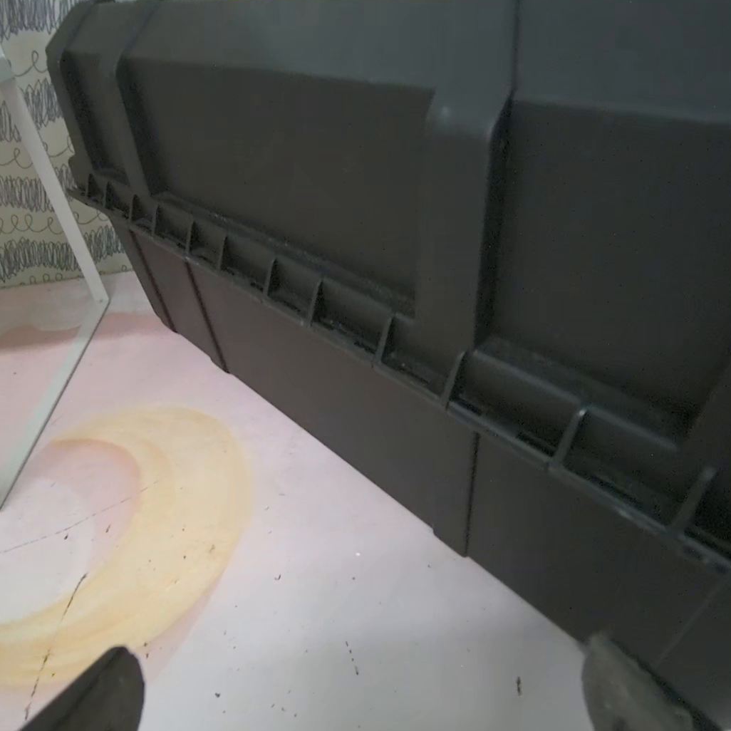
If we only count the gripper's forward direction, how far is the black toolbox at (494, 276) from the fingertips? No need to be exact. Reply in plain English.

Depth-wise, along the approach, the black toolbox at (494, 276) lies in front of the fingers by 0.05 metres.

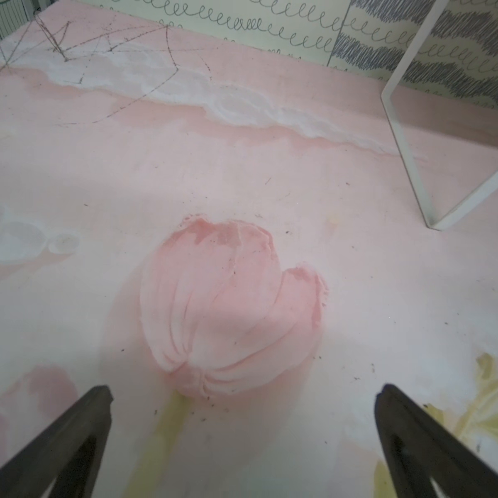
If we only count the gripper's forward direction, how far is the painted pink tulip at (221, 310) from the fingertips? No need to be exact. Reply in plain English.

Depth-wise, along the approach, the painted pink tulip at (221, 310) lies in front of the fingers by 0.06 metres.

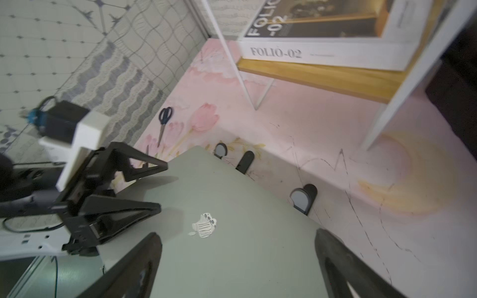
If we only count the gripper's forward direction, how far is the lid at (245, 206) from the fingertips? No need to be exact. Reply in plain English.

Depth-wise, along the approach, the lid at (245, 206) lies in front of the fingers by 0.12 metres.

